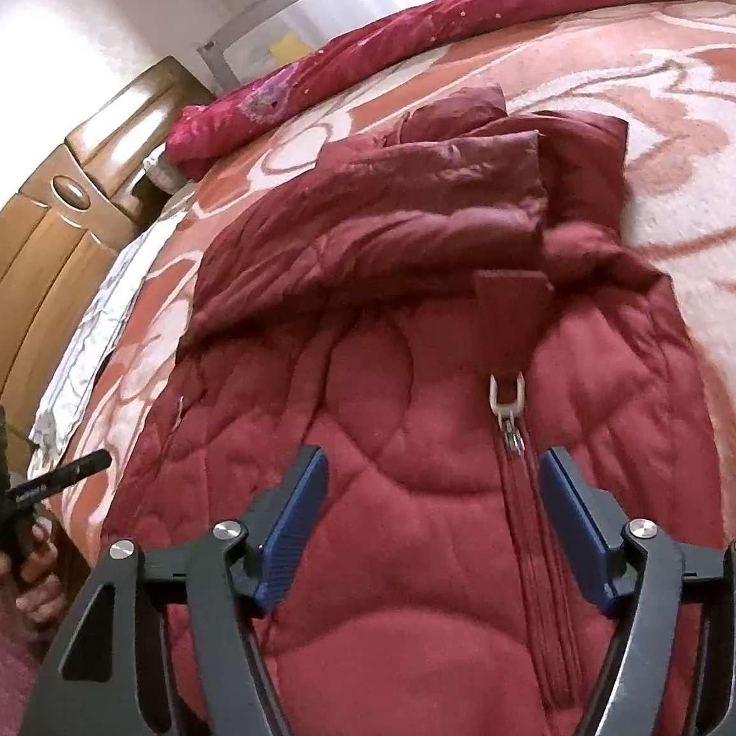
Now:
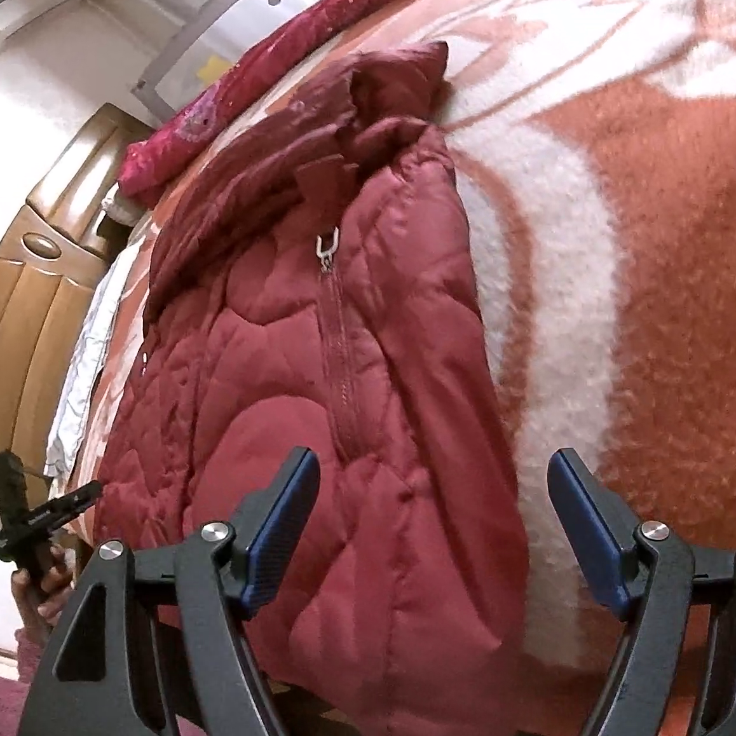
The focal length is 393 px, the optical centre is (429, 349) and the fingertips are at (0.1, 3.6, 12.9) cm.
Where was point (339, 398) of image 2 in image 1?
[551, 648]
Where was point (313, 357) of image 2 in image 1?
[507, 583]
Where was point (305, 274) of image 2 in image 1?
[477, 437]
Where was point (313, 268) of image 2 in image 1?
[488, 430]
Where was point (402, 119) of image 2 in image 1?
[610, 240]
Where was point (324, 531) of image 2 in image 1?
out of view
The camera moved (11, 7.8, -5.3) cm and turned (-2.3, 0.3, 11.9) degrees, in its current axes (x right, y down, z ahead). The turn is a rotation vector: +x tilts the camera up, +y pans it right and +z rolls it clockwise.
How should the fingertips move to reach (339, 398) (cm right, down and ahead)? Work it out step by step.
In image 1: (551, 648)
Lens distortion: too large to triangulate
Depth by eye ≈ 17.3 cm
Right of the camera = (x − centre x) × depth / focal length = (339 − 429) × 17.3 / 393 = -4.0 cm
Down from the camera = (y − centre y) × depth / focal length = (398 − 349) × 17.3 / 393 = 2.2 cm
From the fingertips = (right, down, depth) − fingertips = (-4.0, 2.2, 17.3) − (0.1, 3.6, 12.9) = (-4.1, -1.4, 4.4) cm
Between the fingers? no
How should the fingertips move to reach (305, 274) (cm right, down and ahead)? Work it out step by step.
In image 1: (477, 437)
Lens distortion: small
With the camera's turn undone = (477, 437) rotated by (2.3, -0.3, -11.9) degrees = (490, 409)
Shift in x = 490 − 305 = 185 px
Pixels from centre = 490 − 429 = 61 px
Depth = (focal length × move right − pixels from centre × move ahead) / shift = (393 × 11 − 61 × (-5.3)) / 185 = (4323 − (-323.3)) / 185 = 4646.3 / 185 = 25.1 cm
Right of the camera ≈ -8.3 cm
Down from the camera ≈ -5.0 cm
From the fingertips = (right, down, depth) − fingertips = (-8.3, -5.0, 25.1) − (0.1, 3.6, 12.9) = (-8.4, -8.6, 12.2) cm
Between the fingers? no
